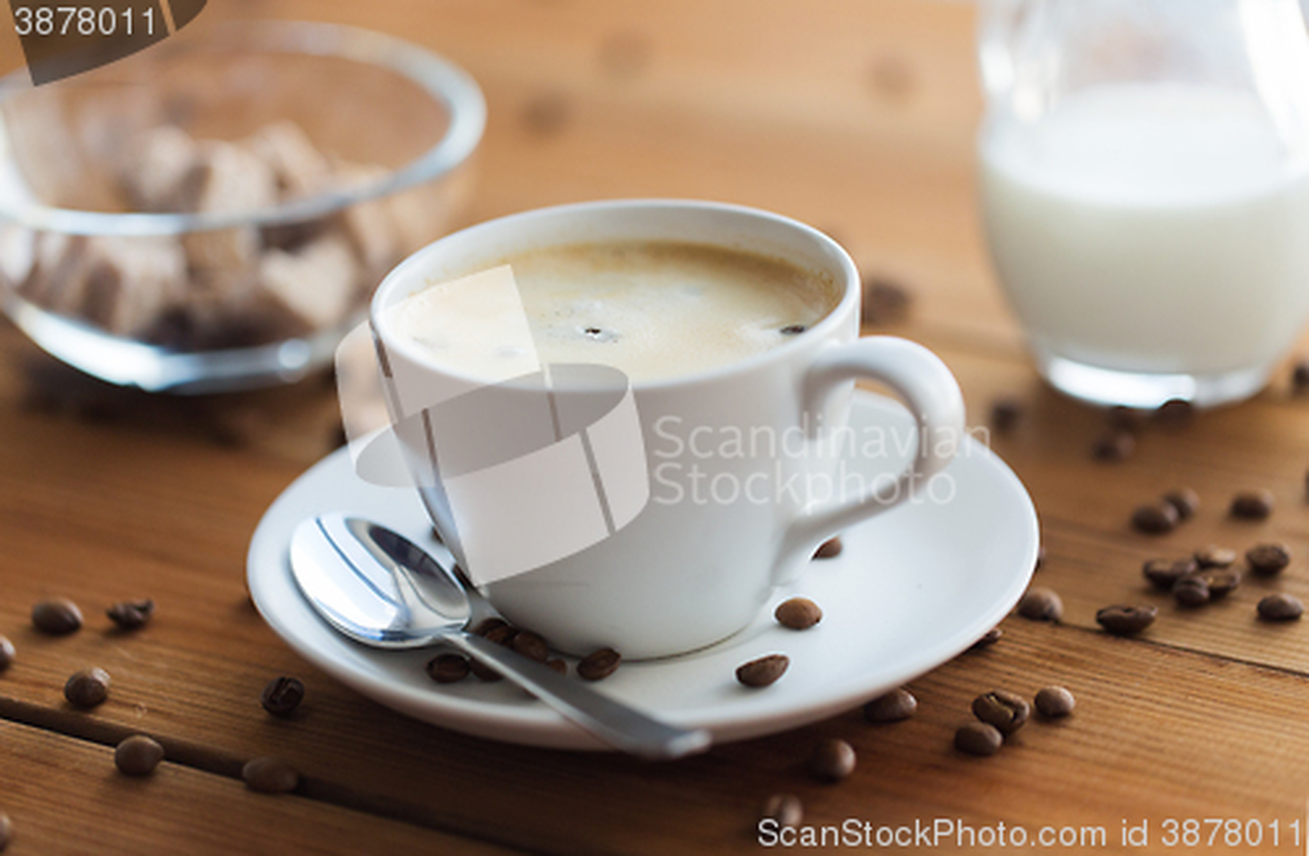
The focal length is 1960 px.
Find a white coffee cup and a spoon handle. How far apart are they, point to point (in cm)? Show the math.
White coffee cup: pixel (679, 430), depth ≈ 34.4 cm
Spoon handle: pixel (585, 702), depth ≈ 34.0 cm
Offset across the image ≈ 5.0 cm
Depth offset = 34.4 - 34.0 = 0.4 cm
Straight-line distance = √(offset across the image² + depth offset²) = √(5.0² + 0.4²) = 5.0 cm
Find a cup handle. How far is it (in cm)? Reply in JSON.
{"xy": [928, 417], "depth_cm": 34.7}
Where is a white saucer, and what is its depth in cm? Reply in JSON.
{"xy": [831, 660], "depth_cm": 36.5}
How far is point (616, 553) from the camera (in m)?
0.356
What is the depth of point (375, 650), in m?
0.370
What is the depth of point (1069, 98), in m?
0.498
